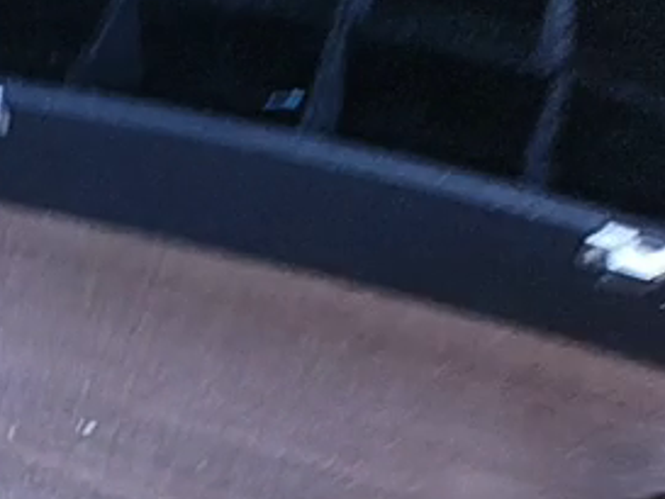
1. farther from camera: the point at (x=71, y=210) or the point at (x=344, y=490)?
the point at (x=71, y=210)
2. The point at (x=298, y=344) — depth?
approximately 29.7 cm
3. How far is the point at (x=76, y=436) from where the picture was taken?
approximately 27.4 cm
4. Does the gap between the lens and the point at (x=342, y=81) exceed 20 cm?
yes
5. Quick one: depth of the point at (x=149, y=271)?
approximately 30.9 cm
